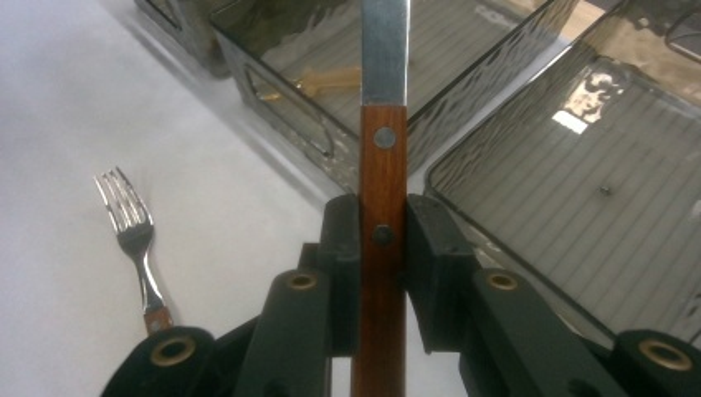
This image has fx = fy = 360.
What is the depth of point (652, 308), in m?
0.218
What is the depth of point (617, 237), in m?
0.240
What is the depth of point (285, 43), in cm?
29.8
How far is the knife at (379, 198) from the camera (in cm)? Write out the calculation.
Real span ≈ 1.1 cm
Edge pixels: (360, 198), (404, 198)
Apparent span = 404 - 360 = 44 px
Depth = focal length · real span / apparent span = 360 · 1.1 / 44 = 9.0 cm
